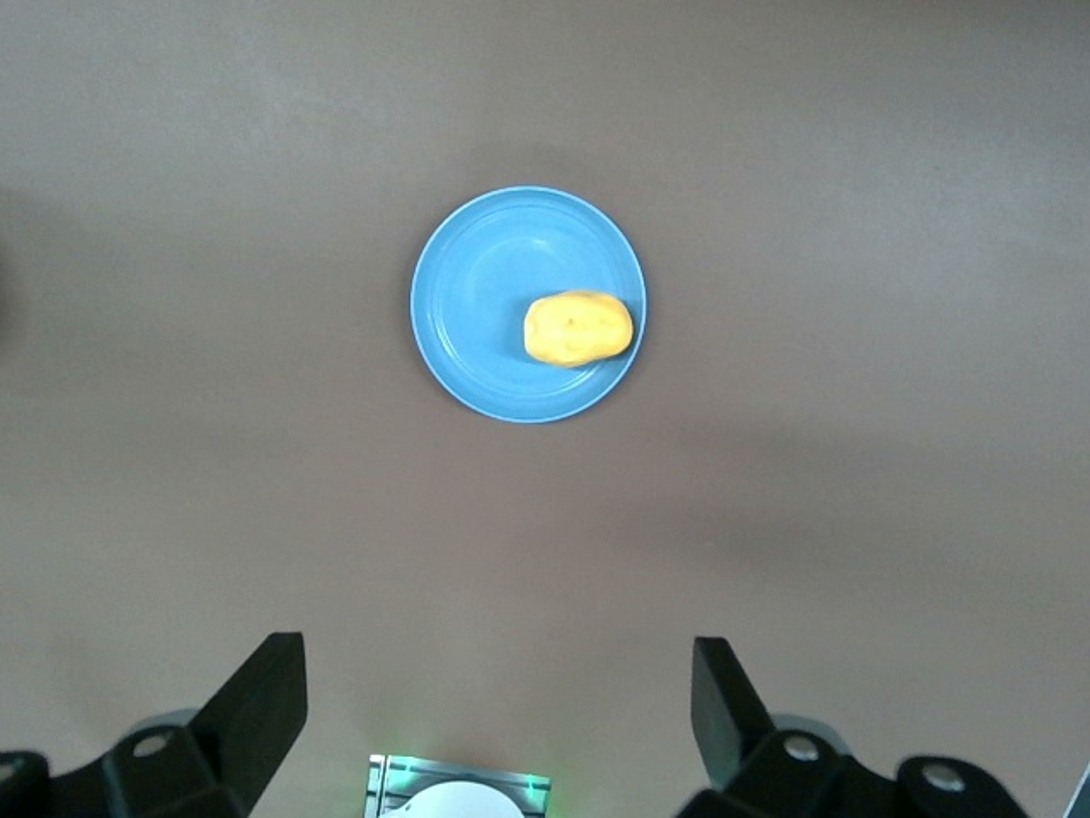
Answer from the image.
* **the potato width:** 60 millimeters.
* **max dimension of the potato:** 91 millimeters.
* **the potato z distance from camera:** 537 millimeters.
